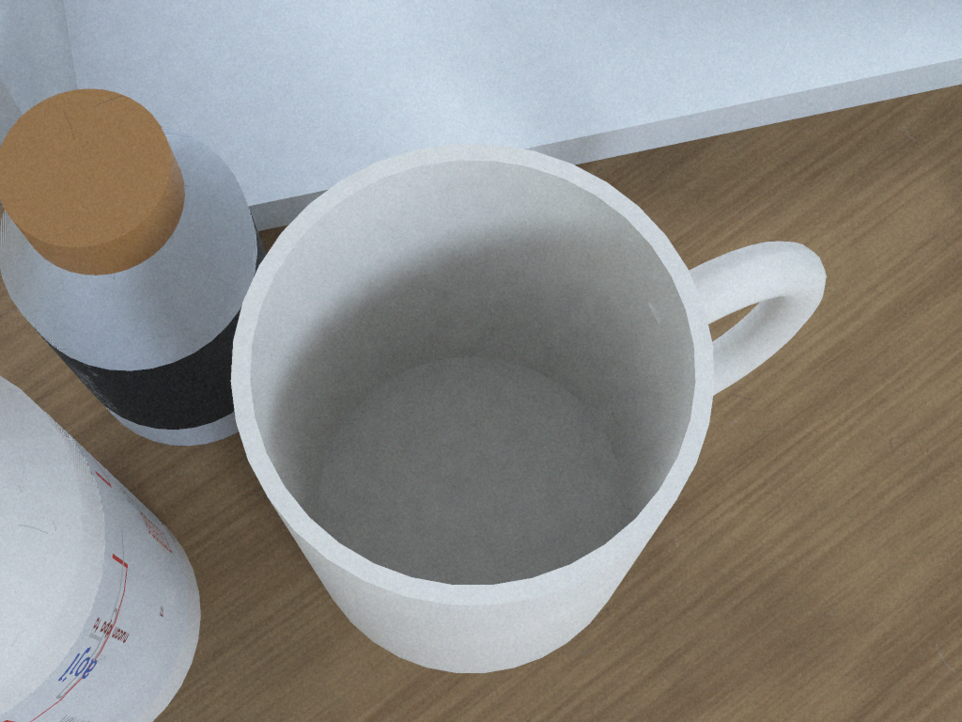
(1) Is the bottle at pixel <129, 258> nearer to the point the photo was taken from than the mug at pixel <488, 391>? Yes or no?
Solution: yes
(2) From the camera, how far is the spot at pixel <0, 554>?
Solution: about 8.1 in
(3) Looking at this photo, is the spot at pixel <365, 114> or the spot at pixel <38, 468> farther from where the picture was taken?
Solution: the spot at pixel <365, 114>
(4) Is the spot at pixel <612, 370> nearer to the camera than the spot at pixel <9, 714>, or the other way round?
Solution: the spot at pixel <9, 714>
